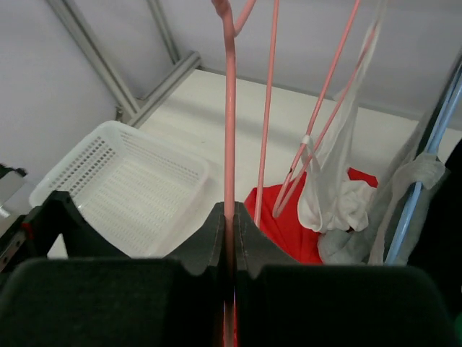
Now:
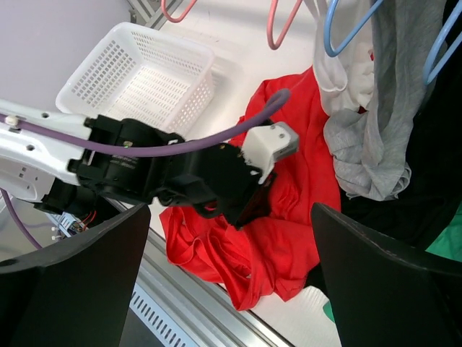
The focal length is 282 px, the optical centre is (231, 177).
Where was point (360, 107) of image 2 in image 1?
[350, 227]
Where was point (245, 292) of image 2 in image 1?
out of view
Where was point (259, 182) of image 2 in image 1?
hidden
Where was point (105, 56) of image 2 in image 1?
[88, 151]
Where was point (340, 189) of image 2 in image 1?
hidden
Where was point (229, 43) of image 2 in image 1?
[214, 145]
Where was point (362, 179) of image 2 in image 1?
hidden
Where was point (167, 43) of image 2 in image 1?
[159, 147]
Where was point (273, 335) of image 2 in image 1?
out of view
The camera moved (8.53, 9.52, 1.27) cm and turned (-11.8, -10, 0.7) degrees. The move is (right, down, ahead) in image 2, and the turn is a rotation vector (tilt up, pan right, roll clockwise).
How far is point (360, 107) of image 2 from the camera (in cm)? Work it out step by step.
Same point in image 1: (350, 227)
Lens distortion: small
Corrected for the turn = (350, 227) rotated by (11.8, 10, -0.7) degrees = (411, 168)
Parallax in y = 168 - 107 = 61 px
Pixels from centre = 168 - 177 = -9 px
Depth = (focal length · move down - pixels from centre · move ahead) / parallax = (282 · 9.52 - (-9) · 1.27) / 61 = (2684.64 - (-11.43)) / 61 = 2696.07 / 61 = 44.2 cm
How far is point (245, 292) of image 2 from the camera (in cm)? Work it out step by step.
Same point in image 1: out of view, so can't triangulate
Depth ≈ 42.4 cm
